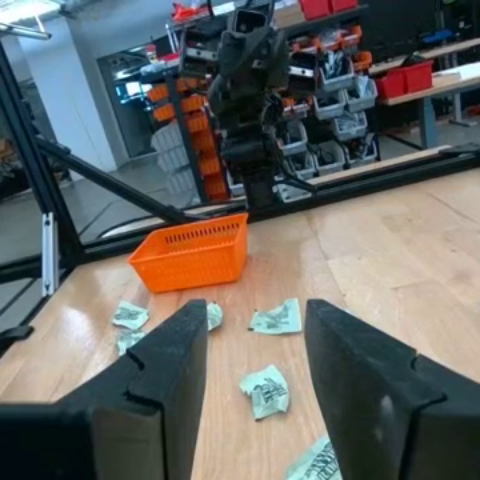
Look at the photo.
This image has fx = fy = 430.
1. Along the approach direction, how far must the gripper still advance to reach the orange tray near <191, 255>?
40.4 cm
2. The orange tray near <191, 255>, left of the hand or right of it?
Left
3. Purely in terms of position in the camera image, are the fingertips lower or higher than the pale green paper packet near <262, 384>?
Higher
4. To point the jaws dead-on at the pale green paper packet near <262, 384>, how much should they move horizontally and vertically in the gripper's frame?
2.8 cm to the right / 17.5 cm down
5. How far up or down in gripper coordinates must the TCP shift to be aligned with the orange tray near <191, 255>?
14.5 cm down
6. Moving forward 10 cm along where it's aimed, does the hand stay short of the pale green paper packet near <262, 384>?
Yes
